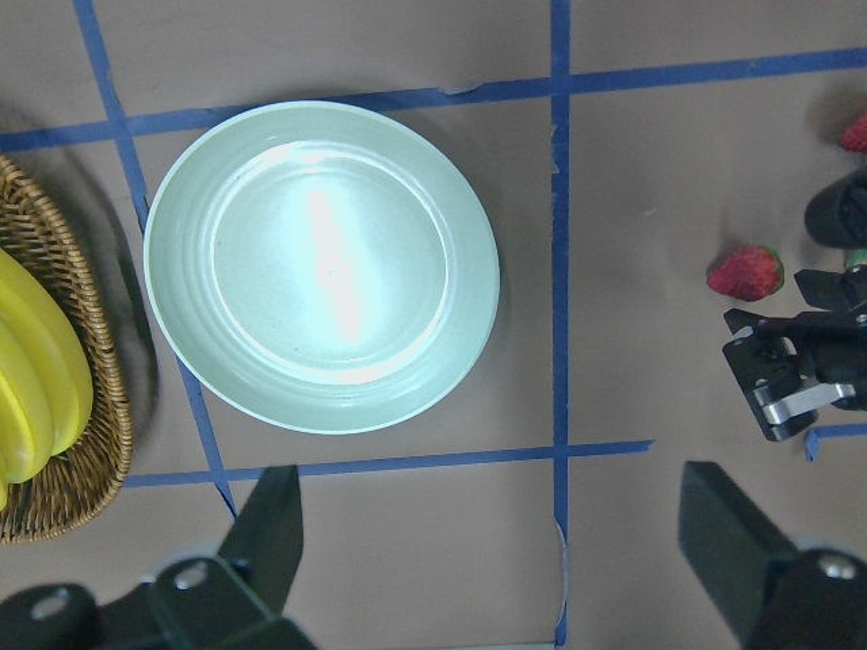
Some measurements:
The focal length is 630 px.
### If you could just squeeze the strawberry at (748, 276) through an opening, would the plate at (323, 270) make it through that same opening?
no

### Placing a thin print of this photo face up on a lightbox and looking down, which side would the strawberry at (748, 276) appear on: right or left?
right

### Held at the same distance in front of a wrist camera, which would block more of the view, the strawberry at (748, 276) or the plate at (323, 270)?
the plate

